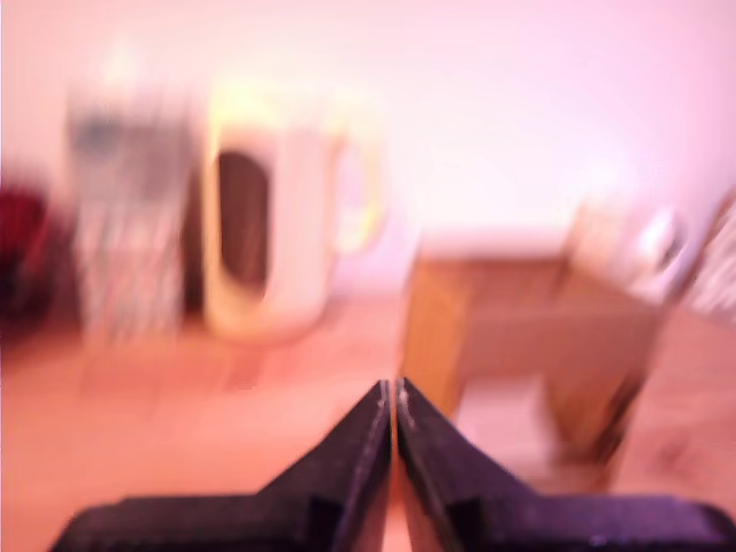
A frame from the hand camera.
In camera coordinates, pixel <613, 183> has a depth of 84.1 cm.
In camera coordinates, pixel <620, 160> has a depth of 82.7 cm.
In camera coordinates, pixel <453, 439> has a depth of 9.5 cm.
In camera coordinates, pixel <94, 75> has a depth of 59.1 cm.
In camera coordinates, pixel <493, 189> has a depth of 78.9 cm.
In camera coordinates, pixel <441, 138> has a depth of 73.5 cm.
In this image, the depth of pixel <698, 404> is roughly 58.9 cm.
